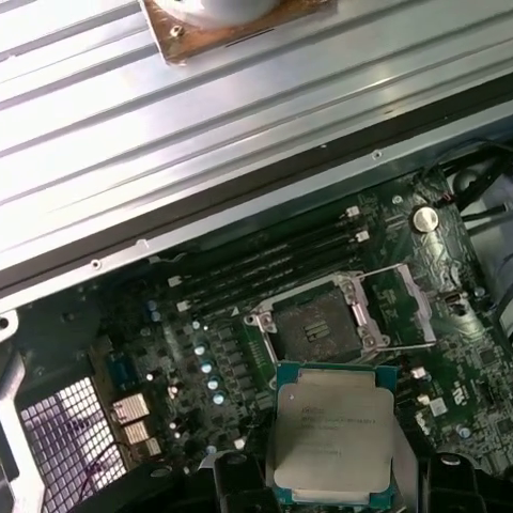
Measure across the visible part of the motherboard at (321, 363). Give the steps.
Physical size ≈ 29.9 cm
Edge pixels: (117, 425), (487, 314)
Apparent size = sqrt((487 - 117)^2 + (425 - 314)^2) = 386 px
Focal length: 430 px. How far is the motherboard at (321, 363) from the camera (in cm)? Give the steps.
Distance from the camera = focal length * physical size / apparent size = 430 * 29.9 / 386 = 33.3 cm
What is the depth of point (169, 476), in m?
0.102
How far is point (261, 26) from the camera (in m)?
0.358
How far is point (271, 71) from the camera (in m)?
0.367
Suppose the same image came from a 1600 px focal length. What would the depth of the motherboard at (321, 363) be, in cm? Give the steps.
Distance from the camera = focal length * physical size / apparent size = 1600 * 29.9 / 386 = 123.9 cm
